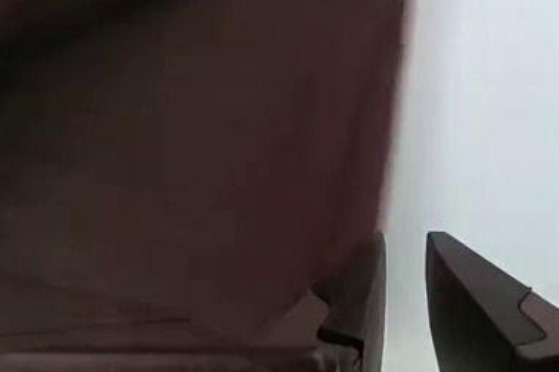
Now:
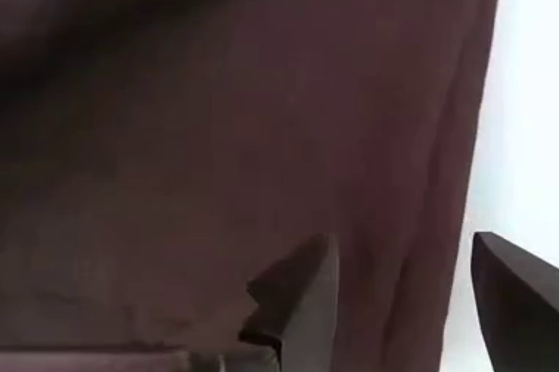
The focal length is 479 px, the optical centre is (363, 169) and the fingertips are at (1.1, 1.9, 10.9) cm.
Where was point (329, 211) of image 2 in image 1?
[267, 205]
